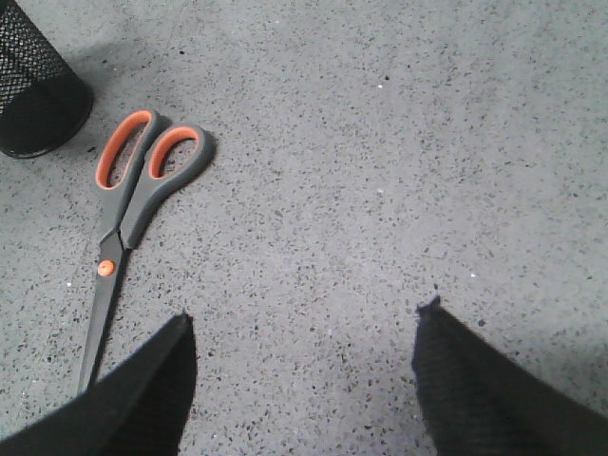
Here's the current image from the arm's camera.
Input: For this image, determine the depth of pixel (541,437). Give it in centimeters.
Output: 6.2 cm
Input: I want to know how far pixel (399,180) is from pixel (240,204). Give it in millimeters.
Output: 99 mm
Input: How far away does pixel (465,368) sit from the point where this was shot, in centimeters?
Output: 8.5 cm
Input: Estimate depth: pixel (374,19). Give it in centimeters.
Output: 35.4 cm
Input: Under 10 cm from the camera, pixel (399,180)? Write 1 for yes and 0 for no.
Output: 0
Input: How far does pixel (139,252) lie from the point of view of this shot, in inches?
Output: 11.4 in
